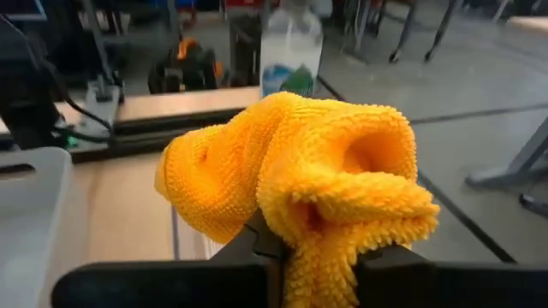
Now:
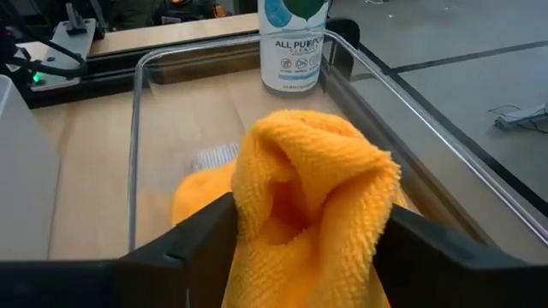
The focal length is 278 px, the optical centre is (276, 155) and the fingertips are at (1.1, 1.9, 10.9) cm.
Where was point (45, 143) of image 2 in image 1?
[79, 198]
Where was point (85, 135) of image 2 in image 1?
[111, 192]
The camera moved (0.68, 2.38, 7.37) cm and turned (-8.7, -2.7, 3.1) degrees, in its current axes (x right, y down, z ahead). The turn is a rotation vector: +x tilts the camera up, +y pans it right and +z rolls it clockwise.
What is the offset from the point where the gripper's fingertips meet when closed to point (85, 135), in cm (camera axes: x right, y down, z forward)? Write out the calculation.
Same point in image 1: (111, 192)
Lens distortion: small
Corrected for the turn = (111, 192) rotated by (8.7, 2.7, -3.1) degrees = (131, 157)
Disparity in x = 131 - 85 = 46 px
Pixels from centre = 131 - 276 = -145 px
Depth = (focal length * move right - pixels from centre * move ahead) / disparity = (278 * 0.68 - (-145) * 7.37) / 46 = (189.04 - (-1068.65)) / 46 = 1257.69 / 46 = 27.3 cm
Right of the camera ≈ -19.0 cm
Down from the camera ≈ -2.0 cm
Offset = (right, down, depth) - fingertips = (-19.0, -2.0, 27.3) - (1.1, 1.9, 10.9) = (-20.1, -3.9, 16.4) cm
If I closed now, would that point be between the fingertips? no
